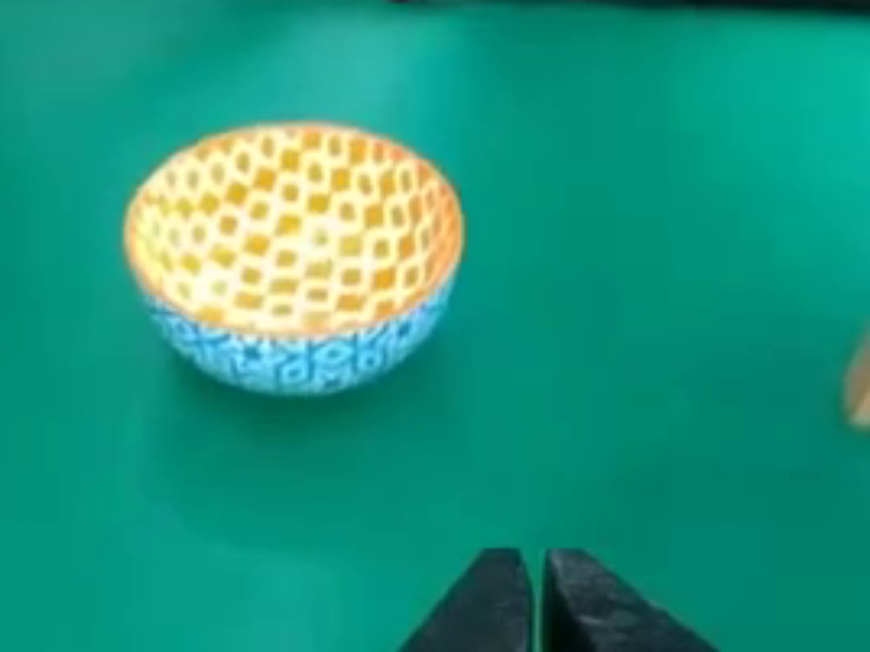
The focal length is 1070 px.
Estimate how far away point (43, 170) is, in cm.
48.5
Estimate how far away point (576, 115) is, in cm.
54.6
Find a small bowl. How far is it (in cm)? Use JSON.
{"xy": [290, 231], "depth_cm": 42.8}
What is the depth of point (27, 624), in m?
0.326
